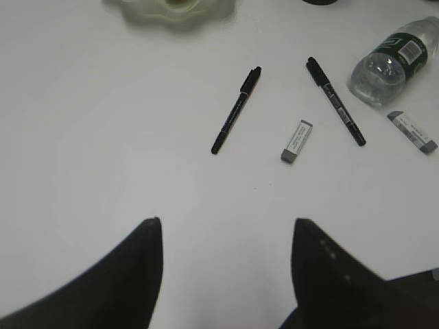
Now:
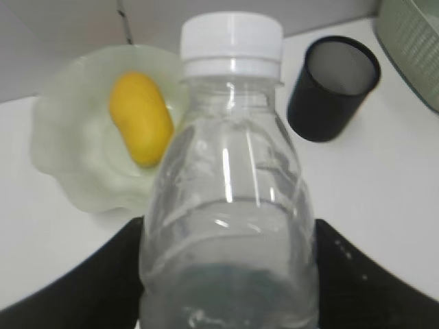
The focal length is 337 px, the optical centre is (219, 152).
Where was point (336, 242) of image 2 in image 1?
on the gripper
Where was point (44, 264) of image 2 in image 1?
[85, 48]
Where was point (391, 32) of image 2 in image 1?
out of view
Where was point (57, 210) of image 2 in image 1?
[97, 18]
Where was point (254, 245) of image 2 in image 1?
out of view
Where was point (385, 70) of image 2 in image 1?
out of view
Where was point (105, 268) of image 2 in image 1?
on the gripper
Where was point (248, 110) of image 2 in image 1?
out of view
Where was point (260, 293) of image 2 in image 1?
out of view
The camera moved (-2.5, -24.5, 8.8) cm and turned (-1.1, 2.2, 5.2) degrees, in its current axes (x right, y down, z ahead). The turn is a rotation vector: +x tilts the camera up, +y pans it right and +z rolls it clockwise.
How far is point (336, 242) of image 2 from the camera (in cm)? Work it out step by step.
Same point in image 1: it moves with the camera, so can't triangulate
Depth by eye ≈ 9.8 cm
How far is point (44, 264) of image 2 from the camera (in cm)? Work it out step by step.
Same point in image 1: (85, 48)
Lens distortion: small
Without the rotation = (85, 48) rotated by (1.1, -2.2, -5.2) degrees = (60, 53)
Parallax in y = 53 - 264 = -211 px
Pixels from centre = 53 - 152 = -99 px
Depth = (focal length × move down - pixels from centre × move ahead) / parallax = (337 × (-24.5) - (-99) × 8.8) / (-211) = (-8256.5 - (-871.2)) / (-211) = -7385.3 / (-211) = 35.0 cm
